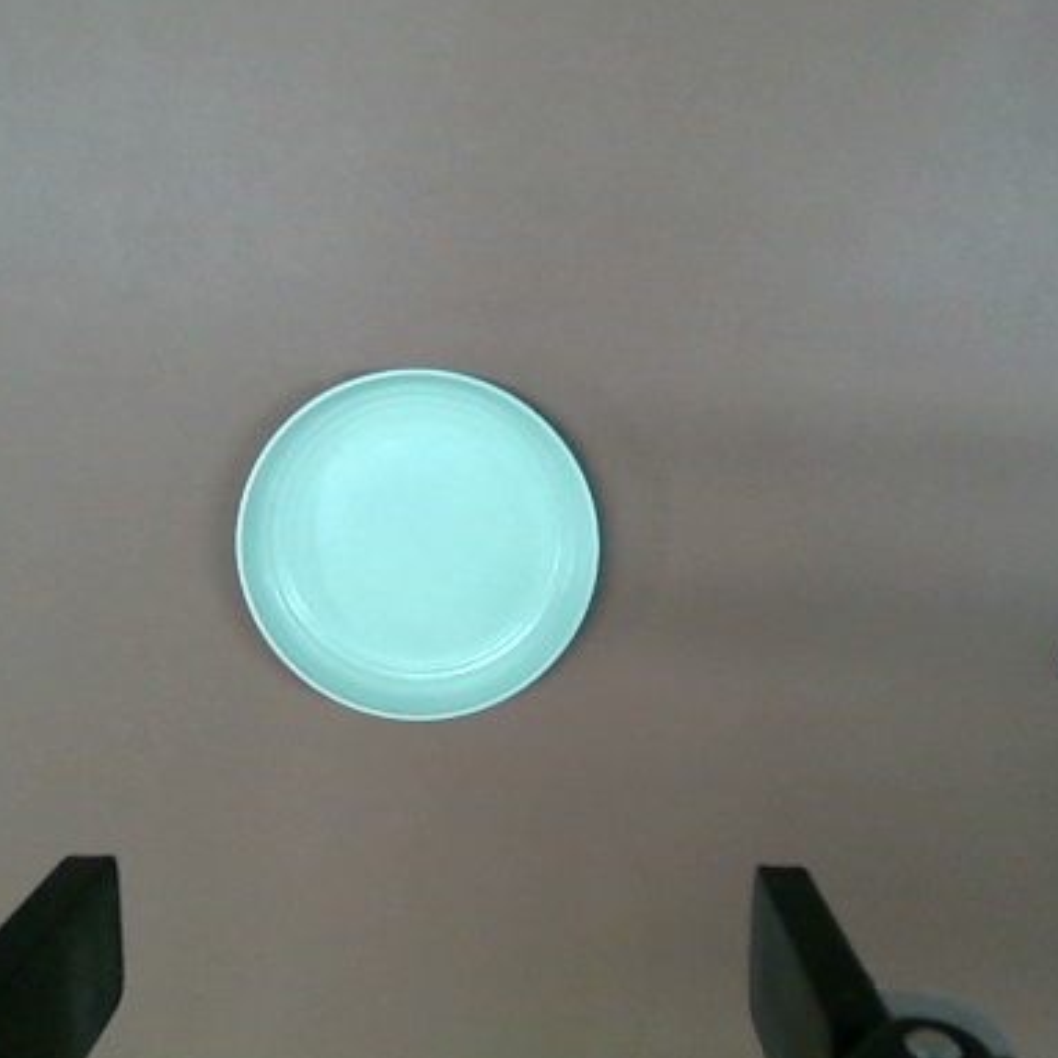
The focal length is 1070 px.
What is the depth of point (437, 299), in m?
0.587
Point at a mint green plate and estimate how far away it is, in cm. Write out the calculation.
Location: (421, 542)
Edges: (238, 545), (598, 545)
Apparent span = 598 - 238 = 360 px
Actual span ~ 19.8 cm
Distance = focal length * actual span / apparent span = 1070 * 19.8 / 360 = 58.9 cm
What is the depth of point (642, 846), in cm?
66.0
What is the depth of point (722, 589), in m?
0.627
